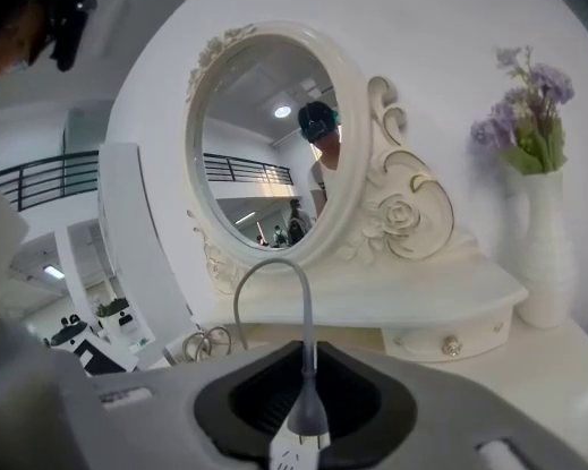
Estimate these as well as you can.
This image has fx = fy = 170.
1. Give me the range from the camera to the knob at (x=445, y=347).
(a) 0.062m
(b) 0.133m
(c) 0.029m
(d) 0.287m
(b) 0.133m
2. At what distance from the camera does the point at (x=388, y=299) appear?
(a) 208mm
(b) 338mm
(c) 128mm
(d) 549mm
(a) 208mm
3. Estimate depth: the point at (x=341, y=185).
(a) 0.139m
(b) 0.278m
(b) 0.278m
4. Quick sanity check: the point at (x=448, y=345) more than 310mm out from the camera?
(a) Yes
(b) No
(b) No
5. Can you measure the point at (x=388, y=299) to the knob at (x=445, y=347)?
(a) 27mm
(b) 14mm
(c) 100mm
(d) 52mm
(c) 100mm
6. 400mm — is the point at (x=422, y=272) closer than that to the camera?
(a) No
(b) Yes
(b) Yes
